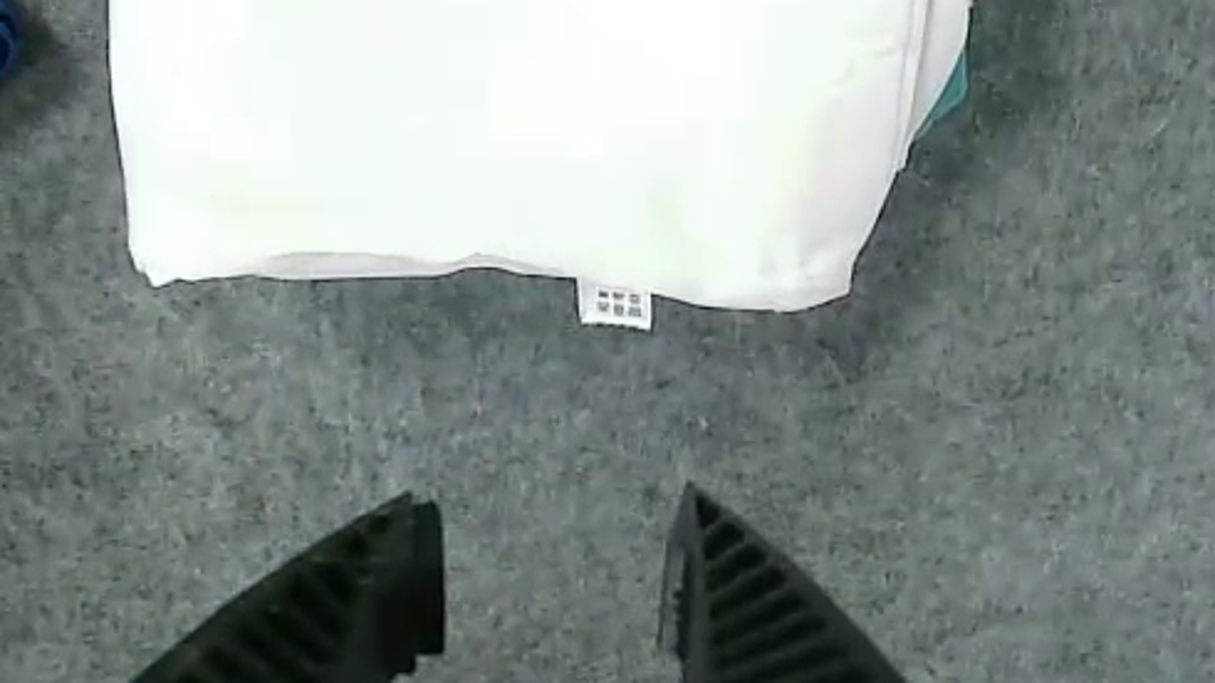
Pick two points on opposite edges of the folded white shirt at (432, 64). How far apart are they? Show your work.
True size: about 16.1 cm
Edges: (110, 64), (963, 64)
Size in the image = 963 - 110 = 853 px
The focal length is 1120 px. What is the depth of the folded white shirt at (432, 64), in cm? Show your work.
Distance from the camera = focal length * true size / size in the image = 1120 * 16.1 / 853 = 21.1 cm
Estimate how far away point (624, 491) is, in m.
0.28
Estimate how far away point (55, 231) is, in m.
0.26
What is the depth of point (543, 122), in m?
0.21
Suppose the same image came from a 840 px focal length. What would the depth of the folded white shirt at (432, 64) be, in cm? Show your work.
Distance from the camera = focal length * true size / size in the image = 840 * 16.1 / 853 = 15.9 cm
